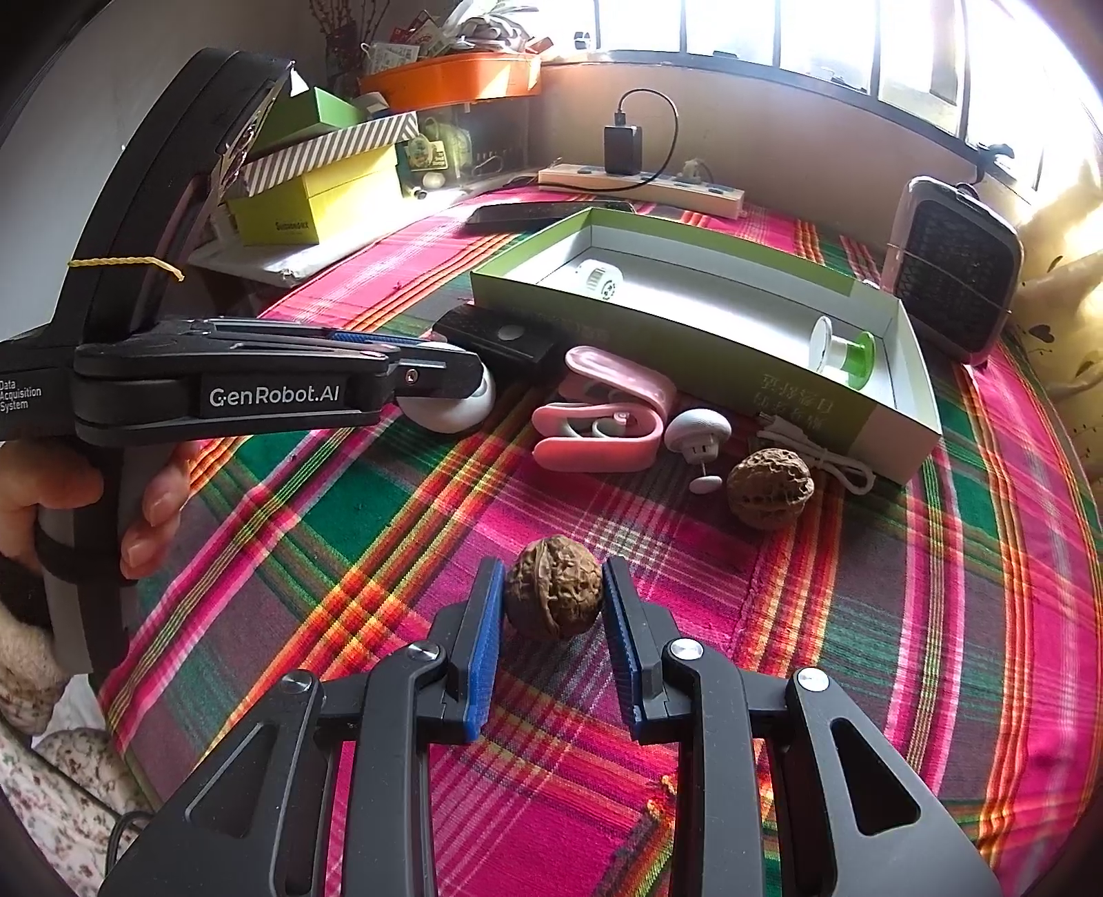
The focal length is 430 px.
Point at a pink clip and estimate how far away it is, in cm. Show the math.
Position in the image: (626, 431)
Edges: (556, 402), (660, 441)
Size in pixels = sqrt((660 - 556)^2 + (441 - 402)^2) = 111 px
Physical size: about 4.3 cm
Distance = focal length * physical size / size in pixels = 430 * 4.3 / 111 = 16.7 cm
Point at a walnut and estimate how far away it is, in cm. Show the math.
Position in the image: (553, 586)
Edges: (550, 537), (555, 640)
Size in pixels = sqrt((555 - 550)^2 + (640 - 537)^2) = 103 px
Physical size: about 2.8 cm
Distance = focal length * physical size / size in pixels = 430 * 2.8 / 103 = 11.7 cm
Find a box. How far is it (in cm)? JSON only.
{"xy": [319, 203], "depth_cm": 37.2}
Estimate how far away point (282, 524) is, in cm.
15.2
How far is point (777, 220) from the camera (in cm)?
40.6
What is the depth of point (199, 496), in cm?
16.3
